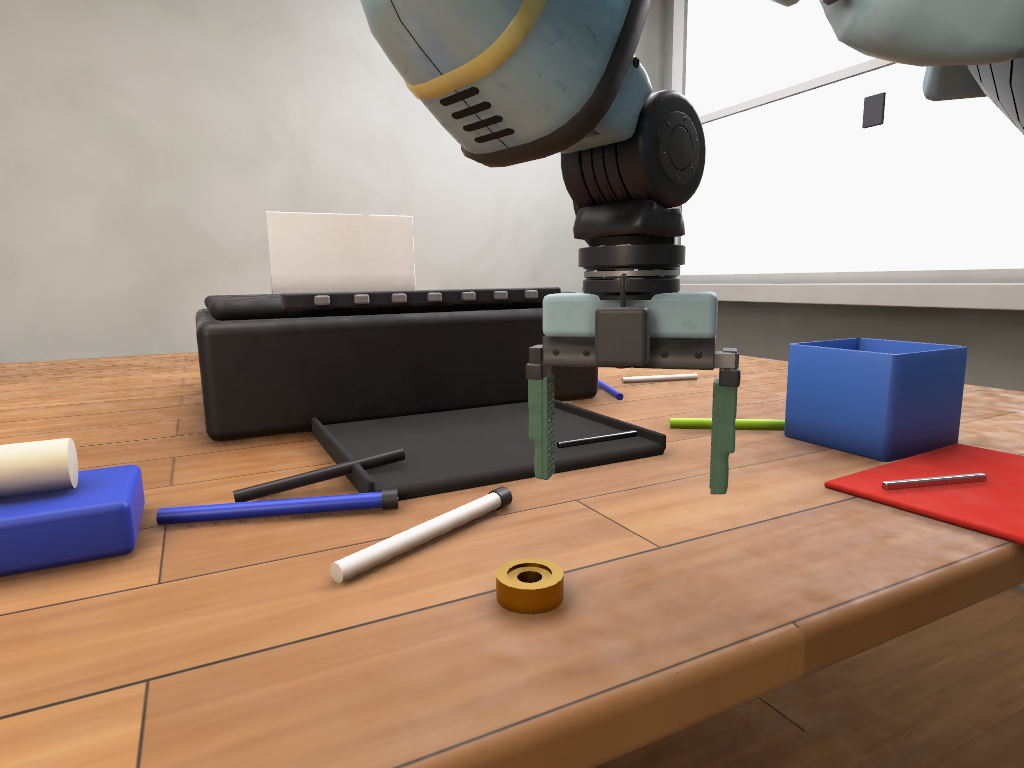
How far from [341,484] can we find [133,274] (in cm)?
197.4

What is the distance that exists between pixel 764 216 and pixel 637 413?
6.071 ft

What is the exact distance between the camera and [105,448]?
86.5 cm

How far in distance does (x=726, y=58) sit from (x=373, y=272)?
199.7 cm

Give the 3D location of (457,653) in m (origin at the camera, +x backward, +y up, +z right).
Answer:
(-0.377, -0.162, -0.033)

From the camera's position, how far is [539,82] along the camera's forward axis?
0.293 meters

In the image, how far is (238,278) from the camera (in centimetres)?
237.1

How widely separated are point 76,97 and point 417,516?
227.7 centimetres

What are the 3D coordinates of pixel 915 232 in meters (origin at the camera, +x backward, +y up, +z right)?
(-2.009, 0.487, 1.297)

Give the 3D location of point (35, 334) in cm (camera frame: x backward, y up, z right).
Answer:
(-211.5, 16.7, -161.2)

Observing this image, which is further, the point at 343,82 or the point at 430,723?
the point at 343,82

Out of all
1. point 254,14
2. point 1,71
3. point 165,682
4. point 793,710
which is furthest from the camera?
point 254,14

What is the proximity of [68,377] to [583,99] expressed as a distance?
168.7 cm

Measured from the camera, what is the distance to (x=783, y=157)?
2425 mm

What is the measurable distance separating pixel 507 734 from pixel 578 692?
0.160 ft

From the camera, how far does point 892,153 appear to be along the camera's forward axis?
2.052 metres

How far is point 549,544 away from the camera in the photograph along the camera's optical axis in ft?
1.737

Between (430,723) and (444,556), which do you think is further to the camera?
(444,556)

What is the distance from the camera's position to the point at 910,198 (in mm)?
2014

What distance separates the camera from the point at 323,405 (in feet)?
3.057

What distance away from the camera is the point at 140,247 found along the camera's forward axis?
2.215 meters

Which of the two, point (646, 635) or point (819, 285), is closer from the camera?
point (646, 635)

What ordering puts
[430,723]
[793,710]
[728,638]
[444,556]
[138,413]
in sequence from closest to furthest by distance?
1. [430,723]
2. [728,638]
3. [444,556]
4. [138,413]
5. [793,710]
